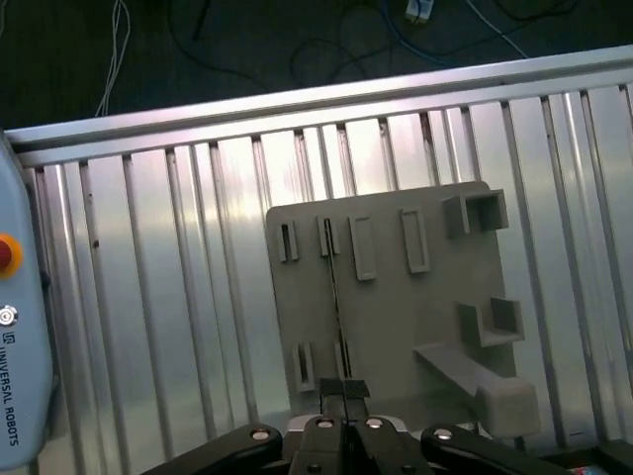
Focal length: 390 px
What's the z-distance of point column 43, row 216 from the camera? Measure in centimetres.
35.5 centimetres.
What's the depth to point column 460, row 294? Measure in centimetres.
35.4 centimetres.
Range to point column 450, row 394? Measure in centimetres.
35.2 centimetres.
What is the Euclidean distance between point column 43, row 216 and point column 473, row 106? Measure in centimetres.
41.3 centimetres.
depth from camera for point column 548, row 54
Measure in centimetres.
127.3 centimetres.
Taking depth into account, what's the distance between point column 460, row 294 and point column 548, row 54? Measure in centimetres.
130.0 centimetres.
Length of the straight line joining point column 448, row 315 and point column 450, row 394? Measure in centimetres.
7.2 centimetres.
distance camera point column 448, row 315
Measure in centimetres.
35.3 centimetres.
